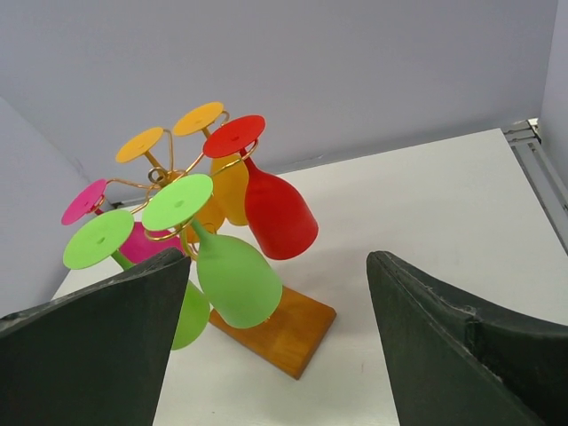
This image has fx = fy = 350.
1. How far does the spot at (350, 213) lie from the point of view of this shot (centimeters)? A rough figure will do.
The spot at (350, 213) appears at a camera distance of 71cm.
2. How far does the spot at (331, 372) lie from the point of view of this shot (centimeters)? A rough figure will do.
The spot at (331, 372) appears at a camera distance of 50cm.
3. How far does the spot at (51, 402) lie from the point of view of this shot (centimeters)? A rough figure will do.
The spot at (51, 402) appears at a camera distance of 7cm.
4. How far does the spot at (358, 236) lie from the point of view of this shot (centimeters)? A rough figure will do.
The spot at (358, 236) appears at a camera distance of 66cm.
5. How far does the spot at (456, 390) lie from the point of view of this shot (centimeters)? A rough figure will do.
The spot at (456, 390) appears at a camera distance of 7cm.
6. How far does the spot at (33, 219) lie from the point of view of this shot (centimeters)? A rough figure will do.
The spot at (33, 219) appears at a camera distance of 91cm.
